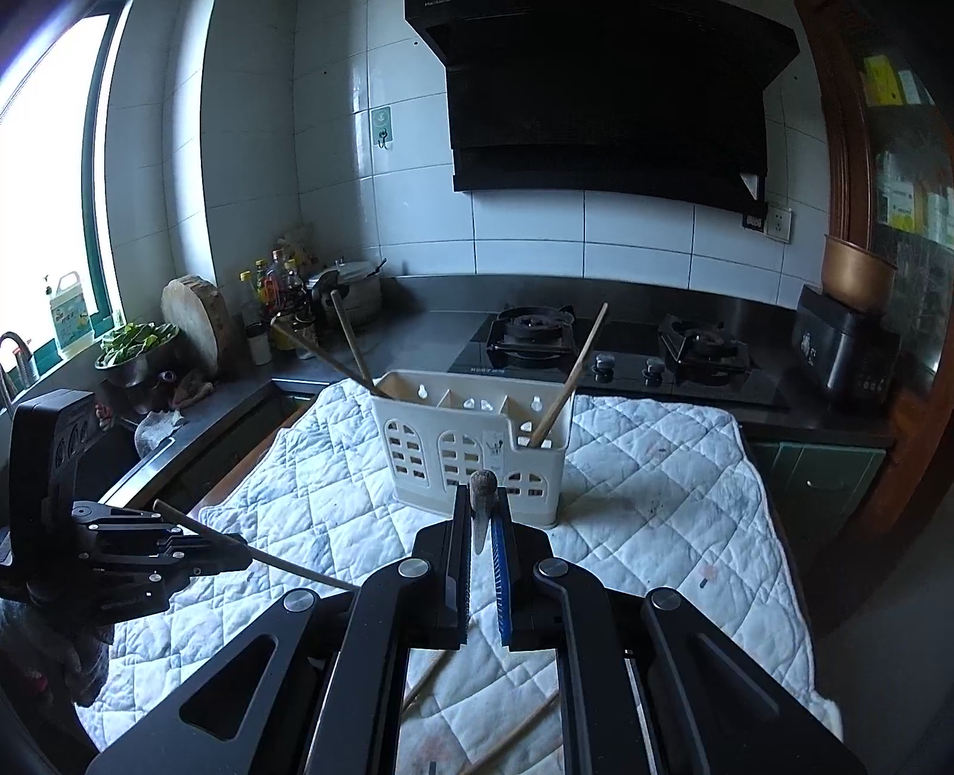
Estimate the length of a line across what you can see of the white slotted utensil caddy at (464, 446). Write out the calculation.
True size ≈ 18.4 cm
Opposite edges: (381, 438), (564, 456)
Apparent size = √((564 - 381)² + (456 - 438)²) = 184 px
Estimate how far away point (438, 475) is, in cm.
37.0
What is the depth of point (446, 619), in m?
0.067
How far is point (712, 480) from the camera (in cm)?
40.2
